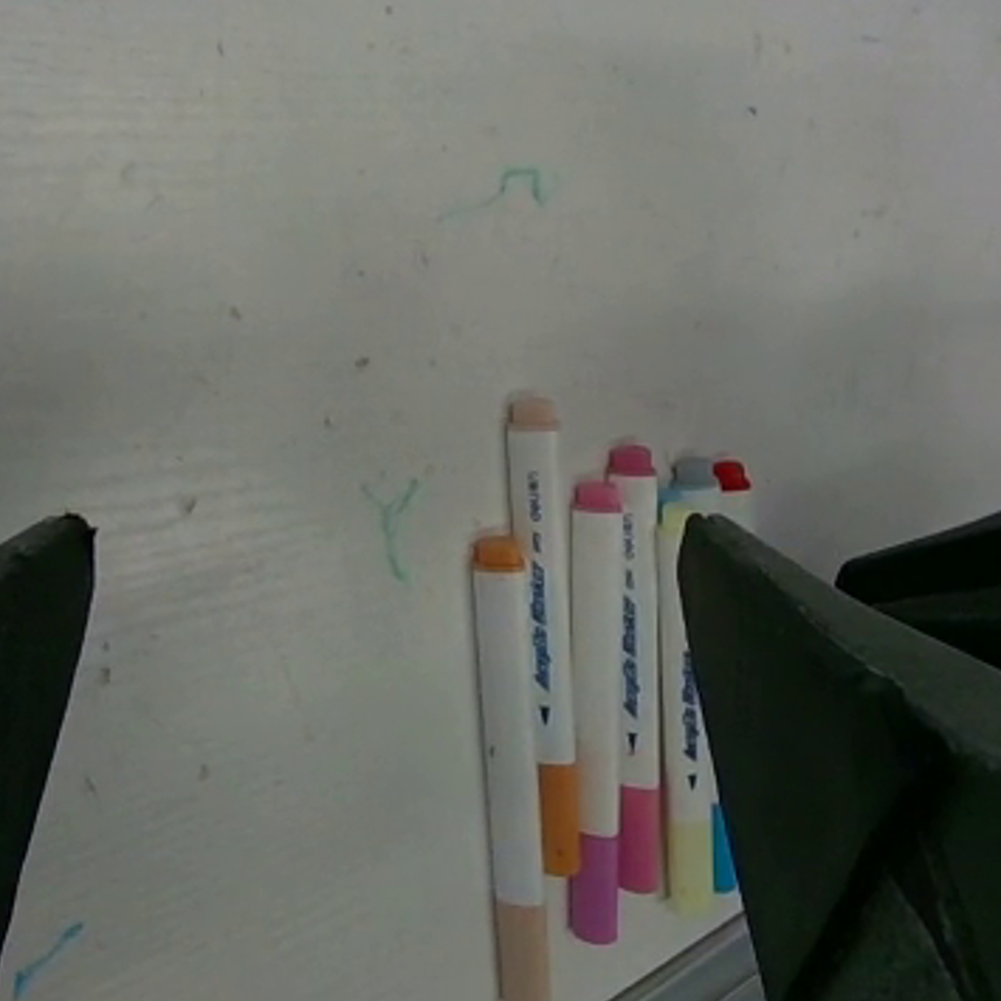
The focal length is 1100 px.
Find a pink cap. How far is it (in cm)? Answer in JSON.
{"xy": [596, 886], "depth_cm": 28.8}
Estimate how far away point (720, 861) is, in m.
0.32
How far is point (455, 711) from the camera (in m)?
0.27
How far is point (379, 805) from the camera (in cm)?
25.5
